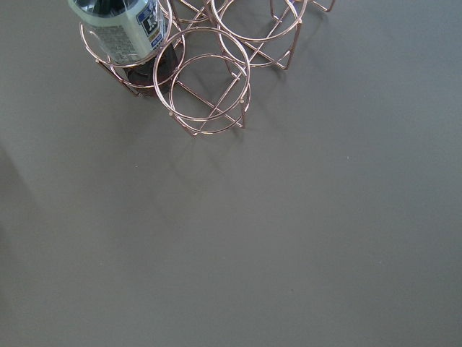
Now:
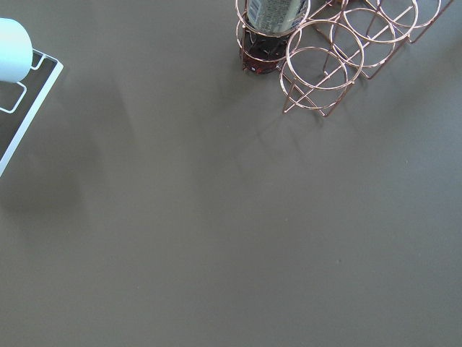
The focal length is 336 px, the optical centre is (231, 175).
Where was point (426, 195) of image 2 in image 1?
[378, 191]
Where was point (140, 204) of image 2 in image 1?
[62, 278]
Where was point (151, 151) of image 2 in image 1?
[60, 215]
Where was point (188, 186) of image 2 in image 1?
[108, 246]
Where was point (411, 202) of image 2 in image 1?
[362, 203]
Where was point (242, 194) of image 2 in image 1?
[169, 239]
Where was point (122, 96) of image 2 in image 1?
[12, 160]
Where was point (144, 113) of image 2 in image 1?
[41, 173]
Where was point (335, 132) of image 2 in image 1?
[259, 142]
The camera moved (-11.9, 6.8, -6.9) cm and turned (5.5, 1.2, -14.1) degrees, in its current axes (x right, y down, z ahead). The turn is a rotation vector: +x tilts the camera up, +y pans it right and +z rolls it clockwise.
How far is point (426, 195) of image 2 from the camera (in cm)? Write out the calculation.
Same point in image 1: (378, 191)
Lens distortion: small
Without the rotation = (378, 191) rotated by (-5.5, -1.2, 14.1) degrees = (359, 258)
Parallax in x = 359 - 426 = -67 px
Pixels from centre = 359 - 231 = 128 px
Depth = (focal length * move right - pixels from centre * move ahead) / parallax = (336 * (-11.9) - 128 * (-6.9)) / (-67) = (-3998.4 - (-883.2)) / (-67) = -3115.2 / (-67) = 46.5 cm
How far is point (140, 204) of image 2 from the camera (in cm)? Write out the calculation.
Same point in image 1: (62, 278)
Lens distortion: small
Without the rotation = (62, 278) rotated by (-5.5, -1.2, 14.1) degrees = (23, 268)
Parallax in x = 23 - 140 = -117 px
Pixels from centre = 23 - 231 = -208 px
Depth = (focal length * move right - pixels from centre * move ahead) / parallax = (336 * (-11.9) - (-208) * (-6.9)) / (-117) = (-3998.4 - 1435.2) / (-117) = -5433.6 / (-117) = 46.4 cm
